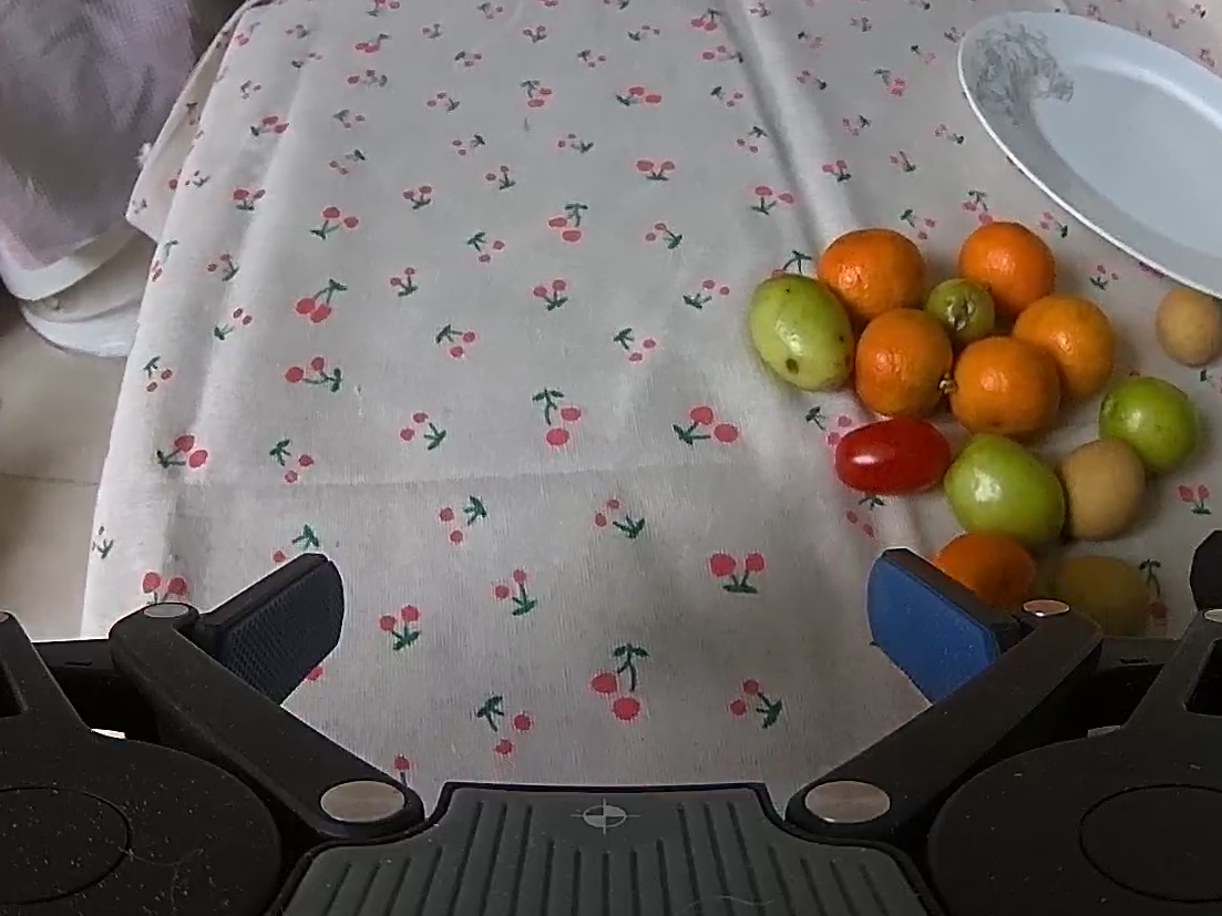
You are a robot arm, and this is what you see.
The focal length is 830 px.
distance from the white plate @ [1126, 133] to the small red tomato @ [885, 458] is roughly 23.0 centimetres
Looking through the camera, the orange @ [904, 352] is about 21.6 centimetres away.
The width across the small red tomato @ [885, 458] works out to 2.0 centimetres.
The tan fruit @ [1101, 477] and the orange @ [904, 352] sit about 6.7 centimetres from each other.
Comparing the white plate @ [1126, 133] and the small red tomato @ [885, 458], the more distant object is the white plate.
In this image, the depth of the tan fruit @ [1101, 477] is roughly 19.5 centimetres.
